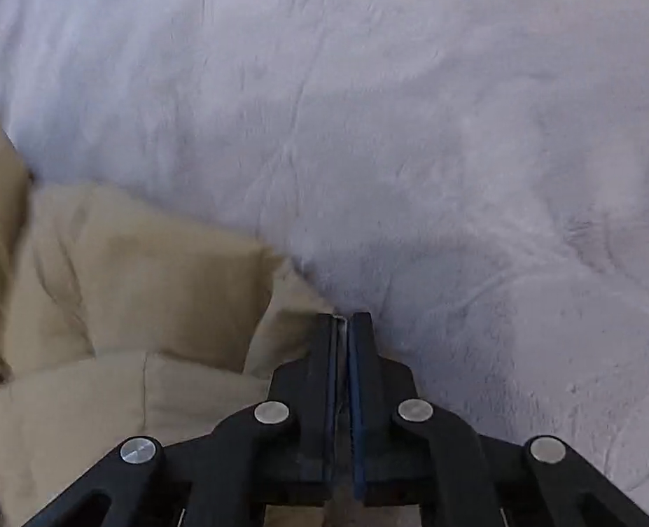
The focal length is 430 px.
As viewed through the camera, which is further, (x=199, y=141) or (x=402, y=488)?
(x=199, y=141)

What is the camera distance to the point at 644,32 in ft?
0.22

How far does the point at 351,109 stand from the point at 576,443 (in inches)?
3.90

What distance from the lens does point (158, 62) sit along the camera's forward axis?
0.15 metres

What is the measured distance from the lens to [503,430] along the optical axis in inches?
3.44

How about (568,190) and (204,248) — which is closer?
(568,190)

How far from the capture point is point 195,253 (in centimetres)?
12.0

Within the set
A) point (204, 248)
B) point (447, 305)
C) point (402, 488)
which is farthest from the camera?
point (204, 248)

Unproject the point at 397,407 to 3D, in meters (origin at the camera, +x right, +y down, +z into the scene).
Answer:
(0.014, 0.028, 0.078)

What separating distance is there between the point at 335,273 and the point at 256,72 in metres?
0.07

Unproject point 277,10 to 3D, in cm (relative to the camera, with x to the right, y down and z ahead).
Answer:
(-1.6, -8.1, 12.1)

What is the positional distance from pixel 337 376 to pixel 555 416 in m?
0.05

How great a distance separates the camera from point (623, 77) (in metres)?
0.07

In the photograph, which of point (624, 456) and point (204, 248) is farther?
point (204, 248)

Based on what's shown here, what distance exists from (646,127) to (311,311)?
0.301 ft

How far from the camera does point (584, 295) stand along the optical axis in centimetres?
7.8

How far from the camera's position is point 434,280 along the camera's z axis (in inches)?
3.78

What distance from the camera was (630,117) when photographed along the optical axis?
71 mm

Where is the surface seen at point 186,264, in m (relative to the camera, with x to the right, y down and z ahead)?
(-0.039, 0.001, 0.120)

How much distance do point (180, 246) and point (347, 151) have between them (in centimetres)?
5.6

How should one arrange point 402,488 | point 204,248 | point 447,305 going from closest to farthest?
point 402,488 → point 447,305 → point 204,248

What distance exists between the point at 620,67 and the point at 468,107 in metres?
0.04

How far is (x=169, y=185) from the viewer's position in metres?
0.14
